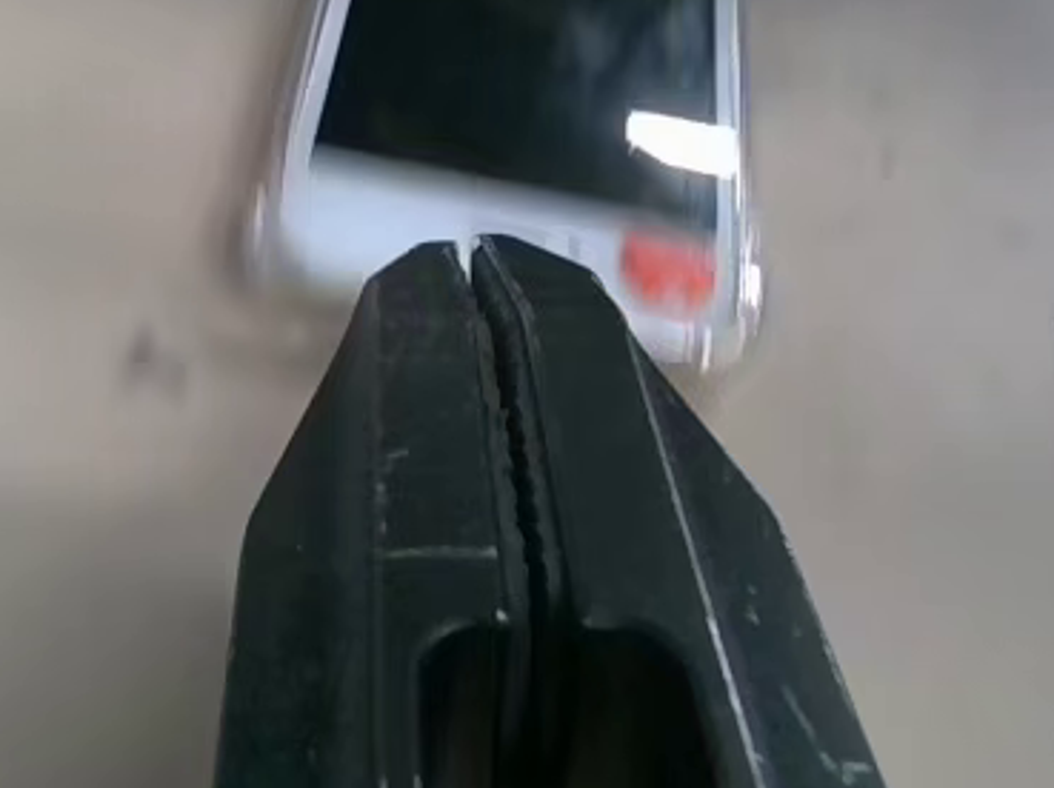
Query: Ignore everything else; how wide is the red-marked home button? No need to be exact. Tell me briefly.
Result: 1 centimetre or so.
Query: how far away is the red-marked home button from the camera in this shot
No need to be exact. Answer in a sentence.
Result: It's 13 centimetres away.
